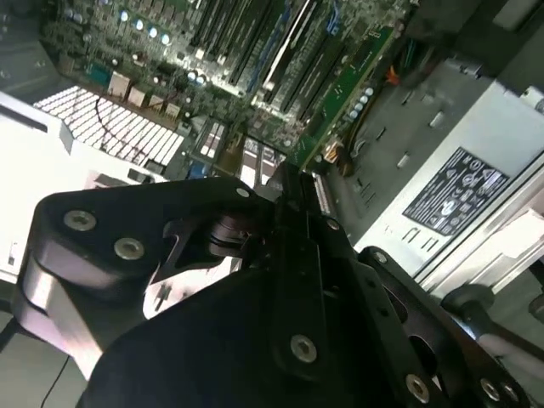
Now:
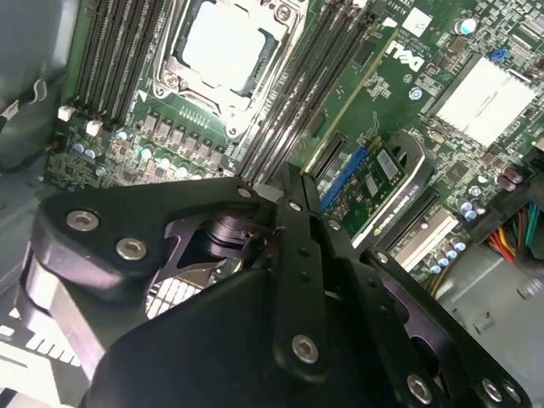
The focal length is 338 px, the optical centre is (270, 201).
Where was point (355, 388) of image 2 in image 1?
on the gripper
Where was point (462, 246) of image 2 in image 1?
[370, 90]
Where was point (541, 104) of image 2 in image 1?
out of view
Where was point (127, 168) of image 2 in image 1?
[109, 35]
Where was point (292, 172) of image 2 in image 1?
on the gripper
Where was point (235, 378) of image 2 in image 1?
on the gripper
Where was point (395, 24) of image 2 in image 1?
out of view
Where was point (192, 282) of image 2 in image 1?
[165, 126]
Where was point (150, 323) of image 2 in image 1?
on the gripper
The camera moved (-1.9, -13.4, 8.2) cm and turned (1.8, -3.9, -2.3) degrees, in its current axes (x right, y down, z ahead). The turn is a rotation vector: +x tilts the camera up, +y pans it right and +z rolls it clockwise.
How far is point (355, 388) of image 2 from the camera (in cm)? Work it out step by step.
Match in image 1: it moves with the camera, so can't triangulate
Depth by eye ~ 6.9 cm
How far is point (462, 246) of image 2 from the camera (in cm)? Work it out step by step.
Match in image 1: (370, 90)
Lens distortion: small
With the camera's turn undone = (370, 90) rotated by (-1.8, 3.9, 2.3) degrees = (399, 104)
Parallax in y = 104 - 246 = -142 px
Pixels from centre = 104 - 201 = -97 px
Depth = (focal length * move down - pixels from centre * move ahead) / parallax = (338 * (-13.4) - (-97) * 8.2) / (-142) = (-4529.2 - (-795.4)) / (-142) = -3733.8 / (-142) = 26.3 cm
